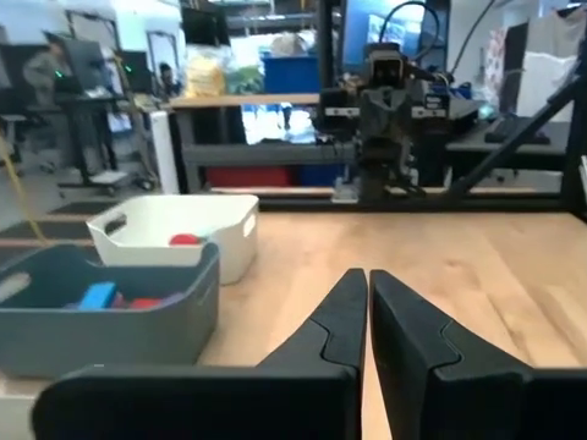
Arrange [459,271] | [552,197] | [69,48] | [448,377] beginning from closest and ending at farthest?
[448,377]
[459,271]
[552,197]
[69,48]

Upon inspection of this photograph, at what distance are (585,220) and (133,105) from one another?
429.5 cm

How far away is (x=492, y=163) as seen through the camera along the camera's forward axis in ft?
2.253

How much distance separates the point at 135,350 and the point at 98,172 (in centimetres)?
451.9

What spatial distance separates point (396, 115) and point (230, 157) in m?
2.293

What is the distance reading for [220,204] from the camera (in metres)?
0.614

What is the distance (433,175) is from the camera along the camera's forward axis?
108.8 cm

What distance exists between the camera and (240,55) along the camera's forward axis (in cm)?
289.6

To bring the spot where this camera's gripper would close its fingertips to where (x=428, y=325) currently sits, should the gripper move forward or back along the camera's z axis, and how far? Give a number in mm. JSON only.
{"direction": "back", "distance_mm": 38}

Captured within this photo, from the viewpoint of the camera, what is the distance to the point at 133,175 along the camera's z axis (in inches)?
172.47

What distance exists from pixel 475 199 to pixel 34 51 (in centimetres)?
466.0

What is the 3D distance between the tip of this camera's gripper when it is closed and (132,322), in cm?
26.2

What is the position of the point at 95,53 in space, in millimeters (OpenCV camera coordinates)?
(-1944, -1653, 4120)

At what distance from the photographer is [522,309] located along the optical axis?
406mm

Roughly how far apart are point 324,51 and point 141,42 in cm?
354.7

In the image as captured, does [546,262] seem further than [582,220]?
No

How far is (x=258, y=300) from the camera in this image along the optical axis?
1.550ft

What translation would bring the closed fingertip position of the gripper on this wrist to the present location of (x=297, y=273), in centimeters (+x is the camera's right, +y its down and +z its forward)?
(-1.4, 5.1, 42.2)

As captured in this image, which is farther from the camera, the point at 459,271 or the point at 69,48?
the point at 69,48

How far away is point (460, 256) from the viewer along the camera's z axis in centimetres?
54.0

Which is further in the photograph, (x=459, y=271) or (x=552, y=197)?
(x=552, y=197)

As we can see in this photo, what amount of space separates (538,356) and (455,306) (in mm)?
102

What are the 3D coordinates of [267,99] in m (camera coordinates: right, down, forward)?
(-0.161, -0.764, 2.549)

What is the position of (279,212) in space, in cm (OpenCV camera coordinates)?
(-2.6, -1.5, 77.8)

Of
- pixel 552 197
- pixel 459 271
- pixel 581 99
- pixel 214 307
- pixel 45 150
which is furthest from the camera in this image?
pixel 45 150

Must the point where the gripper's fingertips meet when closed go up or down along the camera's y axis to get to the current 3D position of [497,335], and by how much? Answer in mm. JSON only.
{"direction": "down", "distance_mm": 94}

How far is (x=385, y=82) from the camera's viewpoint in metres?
0.585
